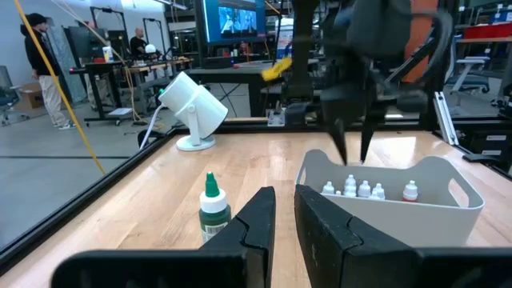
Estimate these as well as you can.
Q: How far does the white bin at 429,223 sit from the gripper fingertips (cm)? Format: JSON
A: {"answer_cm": 24.3}
Q: Give the horizontal offset in the image from the fingertips to the green bottle at 216,209. In cm, please. Format: JSON Positive means right.
A: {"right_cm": -5.4}
Q: How much does the wrist need to advance for the fingertips to be even with the green bottle at 216,209 (cm)? Format: JSON
A: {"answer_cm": 13.2}
Q: Along the tool's up/down axis, how far is the green bottle at 216,209 from the gripper's pointing line (cm)? Format: JSON Use signs: + is up.
A: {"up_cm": -9.6}
